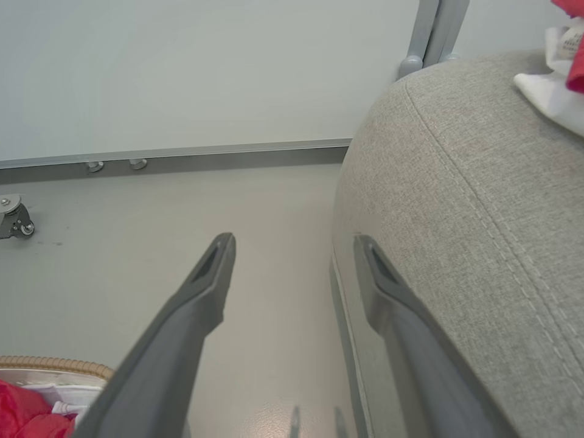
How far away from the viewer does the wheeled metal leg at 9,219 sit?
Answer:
52.2 centimetres
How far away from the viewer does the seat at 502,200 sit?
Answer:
15.8 centimetres
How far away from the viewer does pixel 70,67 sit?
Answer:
46.6 centimetres
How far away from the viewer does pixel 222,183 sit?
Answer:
64.7 centimetres
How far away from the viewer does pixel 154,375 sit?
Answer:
6.0 centimetres
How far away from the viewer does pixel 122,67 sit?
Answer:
47.5 centimetres
